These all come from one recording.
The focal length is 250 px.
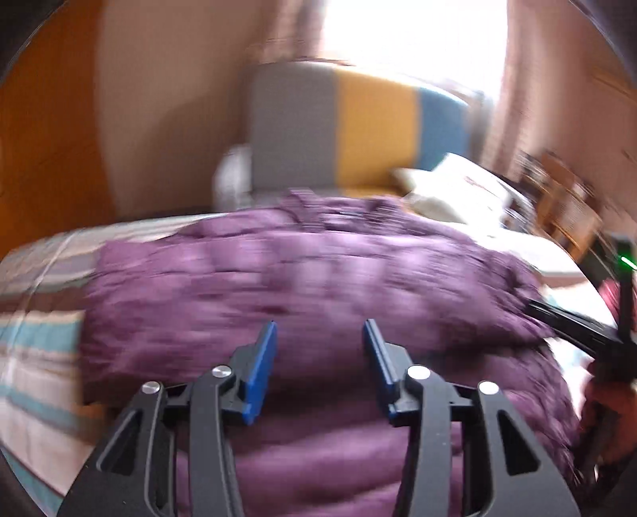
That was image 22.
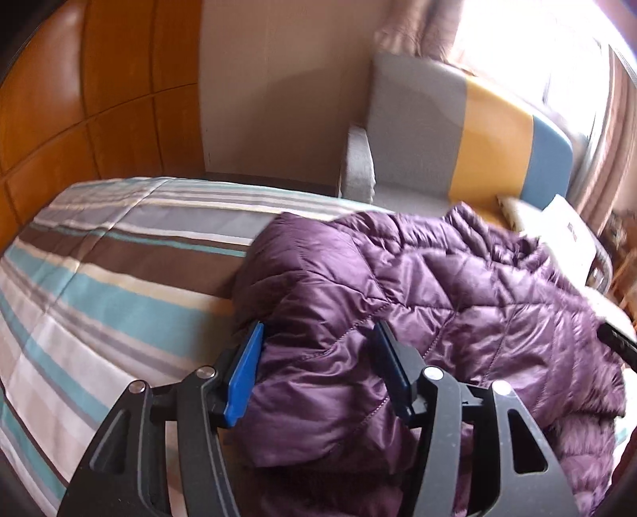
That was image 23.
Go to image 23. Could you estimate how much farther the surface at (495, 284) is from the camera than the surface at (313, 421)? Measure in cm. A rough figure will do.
8
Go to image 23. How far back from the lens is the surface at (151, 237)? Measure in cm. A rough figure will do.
24
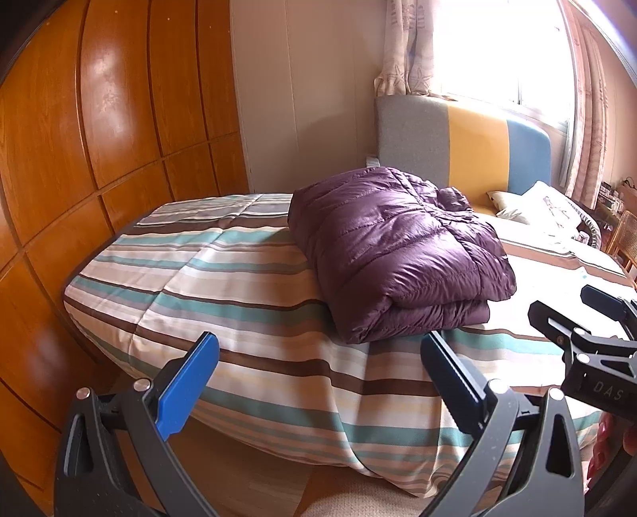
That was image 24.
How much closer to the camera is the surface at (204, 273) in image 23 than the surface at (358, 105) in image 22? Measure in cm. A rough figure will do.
63
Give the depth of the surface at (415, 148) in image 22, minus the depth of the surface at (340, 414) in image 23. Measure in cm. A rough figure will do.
89
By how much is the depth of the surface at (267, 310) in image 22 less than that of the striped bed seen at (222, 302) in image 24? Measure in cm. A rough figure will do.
19
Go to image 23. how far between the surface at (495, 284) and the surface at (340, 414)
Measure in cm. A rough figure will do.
16
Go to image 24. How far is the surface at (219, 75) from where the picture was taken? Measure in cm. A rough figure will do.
106
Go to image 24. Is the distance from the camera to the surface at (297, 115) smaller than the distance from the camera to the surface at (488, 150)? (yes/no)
No
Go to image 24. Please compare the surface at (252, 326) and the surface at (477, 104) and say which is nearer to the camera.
surface at (252, 326)
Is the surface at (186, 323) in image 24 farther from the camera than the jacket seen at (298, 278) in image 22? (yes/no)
Yes
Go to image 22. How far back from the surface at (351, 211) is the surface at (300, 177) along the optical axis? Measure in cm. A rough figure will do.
59
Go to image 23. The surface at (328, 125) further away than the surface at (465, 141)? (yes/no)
Yes
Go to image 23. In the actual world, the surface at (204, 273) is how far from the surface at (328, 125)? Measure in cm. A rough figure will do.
110
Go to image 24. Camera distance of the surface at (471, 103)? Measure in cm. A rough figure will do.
92
